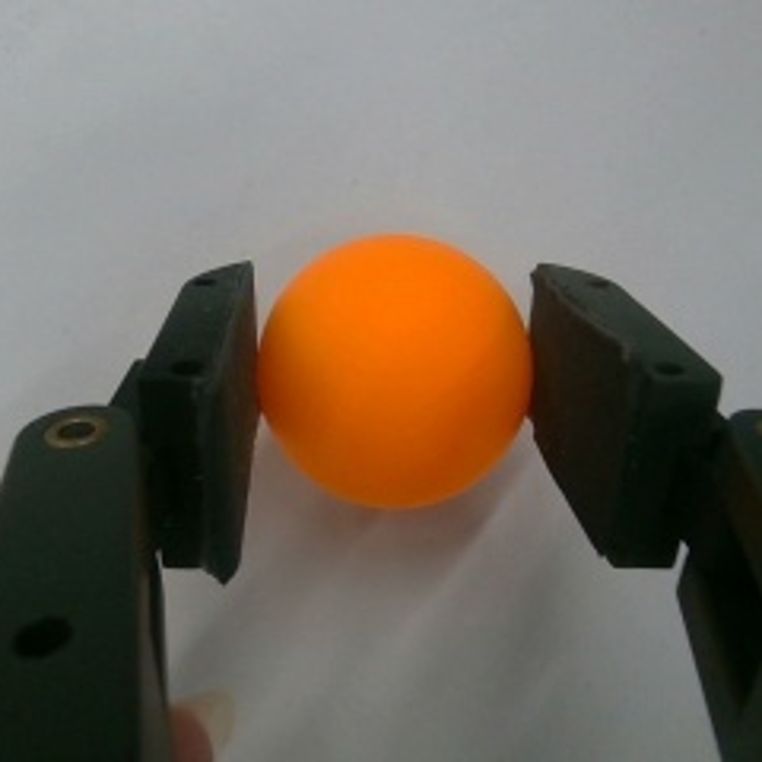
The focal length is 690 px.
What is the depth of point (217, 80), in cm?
15.5
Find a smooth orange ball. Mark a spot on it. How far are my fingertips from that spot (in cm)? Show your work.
Where the fingertips would meet: pixel (379, 351), depth ≈ 10.8 cm
Smooth orange ball: pixel (392, 369), depth ≈ 8.5 cm
Ahead = object depth − fingertip depth = 8.5 − 10.8 = -2.3 cm
Right of the fingertips ≈ 0.1 cm
Down from the fingertips ≈ 0.3 cm
Distance = √(ahead² + right² + down²) = √((-2.3)² + 0.1² + 0.3²) = 2.3 cm
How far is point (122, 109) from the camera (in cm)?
15.0
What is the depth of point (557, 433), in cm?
9.7
